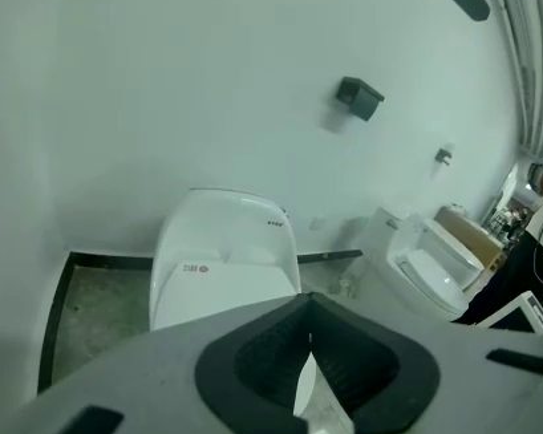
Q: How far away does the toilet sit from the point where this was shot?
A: about 55.6 cm
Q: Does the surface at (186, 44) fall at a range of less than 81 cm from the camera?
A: yes
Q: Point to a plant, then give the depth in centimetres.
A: I can't find the plant in this picture.
